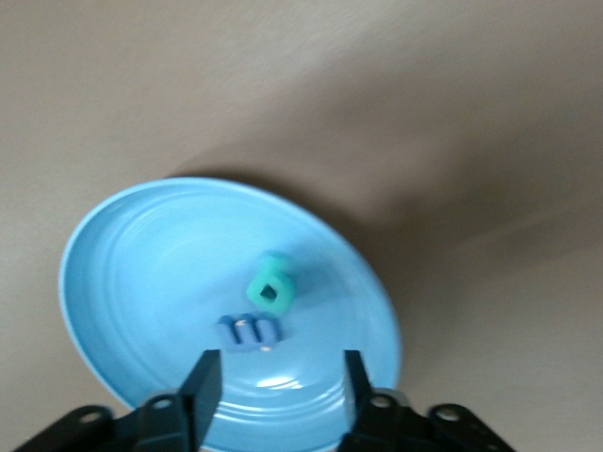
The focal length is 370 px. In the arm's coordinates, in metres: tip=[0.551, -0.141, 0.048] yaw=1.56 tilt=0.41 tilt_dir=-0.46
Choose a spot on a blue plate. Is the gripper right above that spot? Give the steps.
Blue plate: pixel (160, 261)
Going straight down, the gripper lands at: (301, 303)
Gap right in the picture ≈ -0.082 m
Gap up in the picture ≈ 0.020 m
Picture right, in the arm's axes = (cos(yaw), sin(yaw)) = (cos(1.56), sin(1.56)) = (0.011, 1.000)
Picture up, in the arm's axes = (-sin(yaw), cos(yaw)) = (-1.000, 0.011)
Move = gap right · picture right + gap up · picture up = -0.082 · (0.011, 1.000) + 0.020 · (-1.000, 0.011) = (-0.021, -0.082) m
New position = tip + move = (0.551, -0.141) + (-0.021, -0.082) = (0.530, -0.223) m
Distance to move = √((-0.021)² + (-0.082)²) = 0.085 m
Lined up (within 0.02 m)? 0.085 ≥ 0.02, so no
